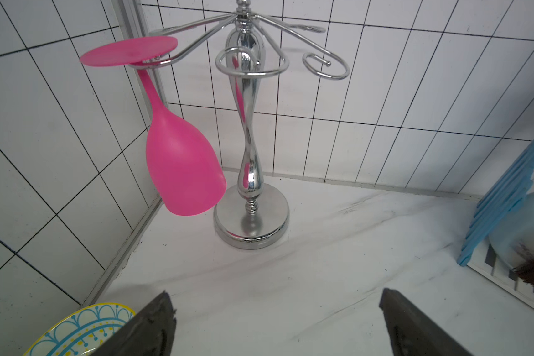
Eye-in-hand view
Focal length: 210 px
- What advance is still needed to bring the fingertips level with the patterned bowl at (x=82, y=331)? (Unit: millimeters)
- 80 millimeters
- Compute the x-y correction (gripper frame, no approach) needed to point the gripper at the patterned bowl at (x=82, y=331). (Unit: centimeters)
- Left 21.8 centimeters, then down 16.6 centimeters
